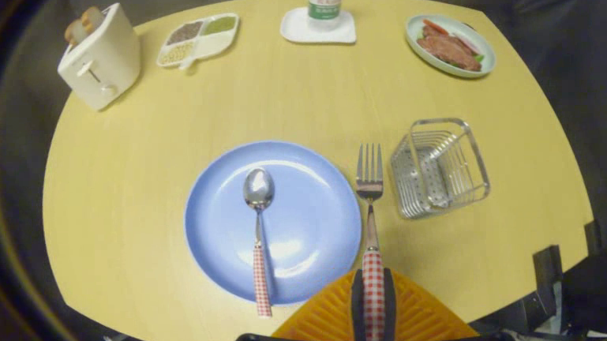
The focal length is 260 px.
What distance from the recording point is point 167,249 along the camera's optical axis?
0.300 meters

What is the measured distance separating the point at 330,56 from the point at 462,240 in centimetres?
39.4

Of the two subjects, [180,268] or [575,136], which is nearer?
[180,268]

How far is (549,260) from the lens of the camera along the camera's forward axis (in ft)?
0.762

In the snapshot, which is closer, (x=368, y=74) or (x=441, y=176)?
(x=441, y=176)

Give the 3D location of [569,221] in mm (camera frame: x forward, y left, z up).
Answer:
(265, -457, -109)

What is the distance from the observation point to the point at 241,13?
0.465m

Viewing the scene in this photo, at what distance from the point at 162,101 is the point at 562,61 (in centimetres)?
108.8

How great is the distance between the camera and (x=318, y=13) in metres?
0.380

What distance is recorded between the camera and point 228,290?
248 millimetres

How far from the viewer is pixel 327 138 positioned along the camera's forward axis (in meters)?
0.348

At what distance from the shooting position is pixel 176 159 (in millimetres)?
344

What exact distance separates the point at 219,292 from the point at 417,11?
748mm

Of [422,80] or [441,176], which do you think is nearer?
[441,176]

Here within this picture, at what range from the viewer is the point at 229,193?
31.4cm

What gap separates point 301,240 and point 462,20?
27.58 inches

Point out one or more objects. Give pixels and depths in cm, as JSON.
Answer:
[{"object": "white coaster", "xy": [298, 28], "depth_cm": 43.0}]

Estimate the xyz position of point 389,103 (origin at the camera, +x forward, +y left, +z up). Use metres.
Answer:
(0.369, -0.127, 0.119)
